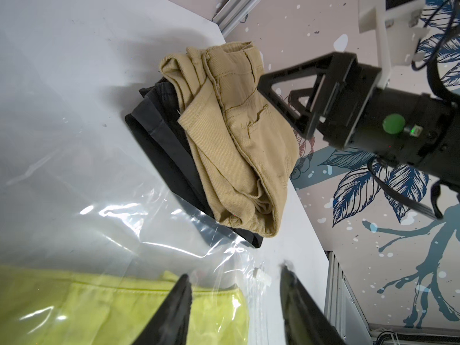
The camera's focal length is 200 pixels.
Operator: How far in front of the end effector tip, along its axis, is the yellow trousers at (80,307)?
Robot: I'd say 0.007 meters.
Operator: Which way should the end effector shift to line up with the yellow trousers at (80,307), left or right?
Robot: The yellow trousers at (80,307)? left.
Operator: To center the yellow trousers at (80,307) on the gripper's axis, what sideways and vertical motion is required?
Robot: You'd move 0.093 meters left and 0.033 meters down.
